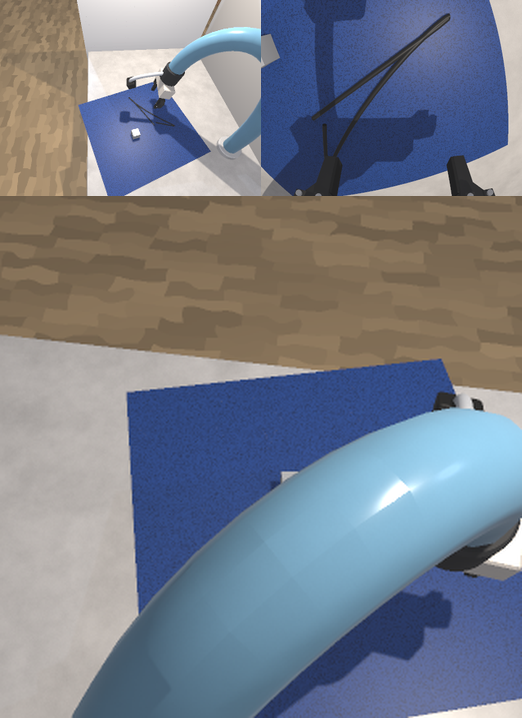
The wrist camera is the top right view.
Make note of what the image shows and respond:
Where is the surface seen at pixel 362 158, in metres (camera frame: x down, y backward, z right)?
(0.080, -0.213, -0.038)

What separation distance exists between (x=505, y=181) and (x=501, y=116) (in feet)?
0.59

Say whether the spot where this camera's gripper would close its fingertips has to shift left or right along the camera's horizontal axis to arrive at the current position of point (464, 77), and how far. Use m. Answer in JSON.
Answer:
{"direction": "right", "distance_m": 0.072}

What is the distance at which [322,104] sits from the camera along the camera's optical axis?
0.18 meters

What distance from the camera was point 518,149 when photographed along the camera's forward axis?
8.56 inches

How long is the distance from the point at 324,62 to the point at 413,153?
0.15 meters

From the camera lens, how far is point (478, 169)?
23.1 centimetres

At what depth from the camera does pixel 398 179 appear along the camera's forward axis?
0.769 ft

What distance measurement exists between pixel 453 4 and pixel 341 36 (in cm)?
10.8

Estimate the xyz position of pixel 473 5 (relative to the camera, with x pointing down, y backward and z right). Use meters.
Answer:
(-0.086, -0.131, 0.077)

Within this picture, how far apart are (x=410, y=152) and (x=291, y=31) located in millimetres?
194

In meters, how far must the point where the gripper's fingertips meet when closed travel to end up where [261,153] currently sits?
0.25

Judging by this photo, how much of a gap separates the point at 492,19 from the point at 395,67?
0.361 ft

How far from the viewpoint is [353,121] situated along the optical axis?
181 millimetres

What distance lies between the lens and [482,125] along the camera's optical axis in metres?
0.19

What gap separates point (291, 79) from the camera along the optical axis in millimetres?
163

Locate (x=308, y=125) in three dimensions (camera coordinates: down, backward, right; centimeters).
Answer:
(3.4, -19.0, -10.2)

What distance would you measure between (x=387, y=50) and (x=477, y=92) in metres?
0.11

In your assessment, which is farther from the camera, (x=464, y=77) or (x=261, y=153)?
(x=261, y=153)

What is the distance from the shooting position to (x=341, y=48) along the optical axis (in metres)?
0.15

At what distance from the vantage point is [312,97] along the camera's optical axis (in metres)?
0.17
